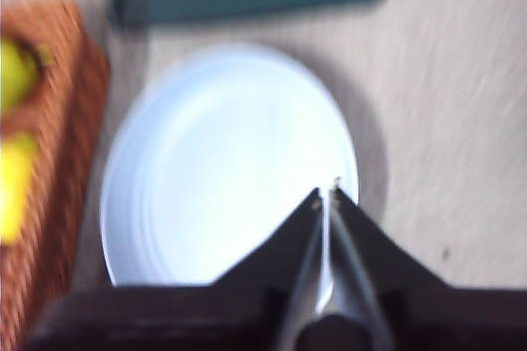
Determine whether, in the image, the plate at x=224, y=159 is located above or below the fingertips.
Above.
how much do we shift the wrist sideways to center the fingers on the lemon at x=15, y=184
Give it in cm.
Left by 24.0 cm.
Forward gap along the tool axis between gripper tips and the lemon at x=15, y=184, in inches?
About 7.9 in.
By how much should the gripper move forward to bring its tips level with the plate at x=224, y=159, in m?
About 0.184 m.
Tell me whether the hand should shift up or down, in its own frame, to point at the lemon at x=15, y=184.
Down.
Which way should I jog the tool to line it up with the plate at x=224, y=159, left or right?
Left.
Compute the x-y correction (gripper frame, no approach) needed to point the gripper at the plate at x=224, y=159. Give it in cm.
Left by 7.4 cm; down by 7.5 cm.
